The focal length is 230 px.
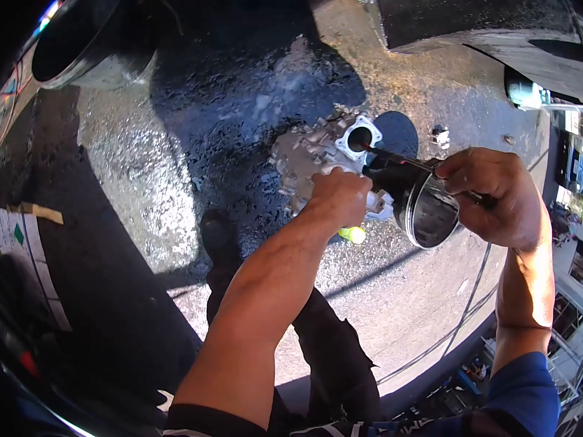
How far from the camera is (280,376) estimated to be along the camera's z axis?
4.439 feet

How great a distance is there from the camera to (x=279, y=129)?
2.380ft

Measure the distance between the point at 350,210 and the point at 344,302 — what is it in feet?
3.272

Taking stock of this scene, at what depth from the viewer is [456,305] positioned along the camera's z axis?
185.9 centimetres

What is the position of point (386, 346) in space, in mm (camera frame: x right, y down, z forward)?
(815, 1130, 1614)

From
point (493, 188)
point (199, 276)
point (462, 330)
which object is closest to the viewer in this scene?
point (493, 188)

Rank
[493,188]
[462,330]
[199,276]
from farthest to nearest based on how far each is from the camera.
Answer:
[462,330] → [199,276] → [493,188]

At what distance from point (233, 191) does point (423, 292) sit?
4.965 ft

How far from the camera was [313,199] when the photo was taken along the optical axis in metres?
0.326

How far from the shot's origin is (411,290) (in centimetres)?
134.1

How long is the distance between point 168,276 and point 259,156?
1.979 feet

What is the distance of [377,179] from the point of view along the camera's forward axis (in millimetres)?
808

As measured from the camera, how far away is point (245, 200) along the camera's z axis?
0.781 meters

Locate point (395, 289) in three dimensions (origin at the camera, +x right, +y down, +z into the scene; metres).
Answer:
(0.667, 0.460, 1.283)

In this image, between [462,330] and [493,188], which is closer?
[493,188]

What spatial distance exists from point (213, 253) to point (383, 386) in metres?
3.038

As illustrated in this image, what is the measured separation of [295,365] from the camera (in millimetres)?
1339

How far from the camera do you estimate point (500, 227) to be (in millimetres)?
129

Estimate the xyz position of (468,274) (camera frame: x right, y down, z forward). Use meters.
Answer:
(1.727, 0.537, 1.639)

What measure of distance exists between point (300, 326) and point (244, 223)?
41.5cm

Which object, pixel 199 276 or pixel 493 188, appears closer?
pixel 493 188

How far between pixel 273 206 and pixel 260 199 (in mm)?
57
